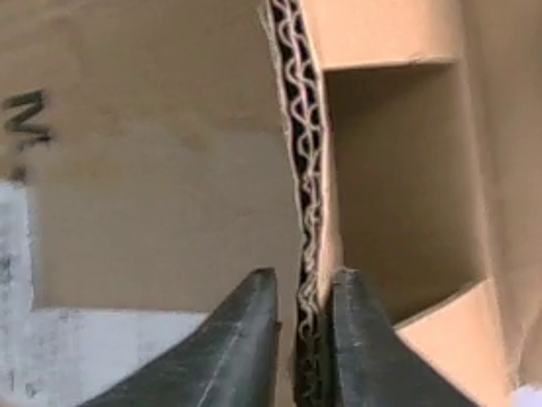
range the point at (x=207, y=286) to the point at (x=338, y=295) (inches): 3.1
true distance the point at (x=487, y=223) to the point at (x=486, y=282) (inches): 0.8
farther from viewpoint the point at (x=487, y=223) vs the point at (x=429, y=386): point at (x=487, y=223)
the point at (x=207, y=286) depth from viewpoint (inches): 7.8
